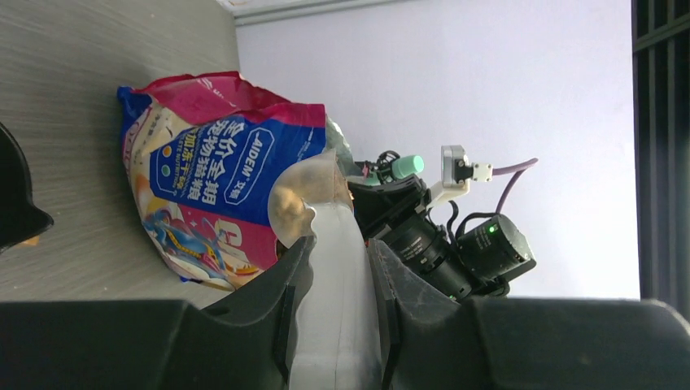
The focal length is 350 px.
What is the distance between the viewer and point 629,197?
84.2 centimetres

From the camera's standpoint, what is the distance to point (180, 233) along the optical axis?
36.9 cm

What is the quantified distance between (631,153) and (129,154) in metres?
1.028

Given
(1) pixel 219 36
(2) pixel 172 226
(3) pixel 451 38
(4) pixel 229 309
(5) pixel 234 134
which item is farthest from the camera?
(3) pixel 451 38

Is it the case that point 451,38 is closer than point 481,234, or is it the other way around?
point 481,234

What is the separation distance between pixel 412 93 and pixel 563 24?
1.255 feet

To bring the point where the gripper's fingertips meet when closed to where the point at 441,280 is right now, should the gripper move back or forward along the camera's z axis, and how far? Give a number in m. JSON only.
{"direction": "back", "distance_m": 0.059}

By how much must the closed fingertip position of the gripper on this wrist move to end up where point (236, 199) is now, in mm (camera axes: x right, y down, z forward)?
(-92, -15, 159)

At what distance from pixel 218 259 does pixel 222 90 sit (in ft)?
0.694

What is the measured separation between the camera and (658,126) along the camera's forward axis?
2454 mm

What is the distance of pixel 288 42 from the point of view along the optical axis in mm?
897

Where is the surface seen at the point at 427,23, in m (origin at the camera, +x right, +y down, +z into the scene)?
(0.202, -0.422, 0.854)

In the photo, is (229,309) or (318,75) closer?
(229,309)

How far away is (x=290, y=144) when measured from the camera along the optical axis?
308 millimetres

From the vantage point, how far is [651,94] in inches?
98.60

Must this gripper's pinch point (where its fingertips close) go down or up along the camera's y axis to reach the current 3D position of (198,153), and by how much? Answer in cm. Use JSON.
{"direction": "up", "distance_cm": 5.8}

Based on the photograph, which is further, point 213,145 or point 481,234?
point 481,234

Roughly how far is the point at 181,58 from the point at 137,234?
1.066 ft

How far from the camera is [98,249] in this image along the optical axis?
0.398 metres

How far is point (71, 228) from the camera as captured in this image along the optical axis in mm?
367

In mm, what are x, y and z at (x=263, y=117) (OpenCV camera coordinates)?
(-75, -72, 323)

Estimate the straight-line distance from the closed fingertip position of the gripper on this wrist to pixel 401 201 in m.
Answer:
0.250

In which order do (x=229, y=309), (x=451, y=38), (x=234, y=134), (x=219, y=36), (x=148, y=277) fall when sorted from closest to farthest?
(x=229, y=309)
(x=234, y=134)
(x=148, y=277)
(x=219, y=36)
(x=451, y=38)

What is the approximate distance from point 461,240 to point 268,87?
70.3cm

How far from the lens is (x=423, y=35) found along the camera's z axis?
2.814 ft

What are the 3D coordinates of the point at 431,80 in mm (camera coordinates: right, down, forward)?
(214, -286, 867)

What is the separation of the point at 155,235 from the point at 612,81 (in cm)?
99.8
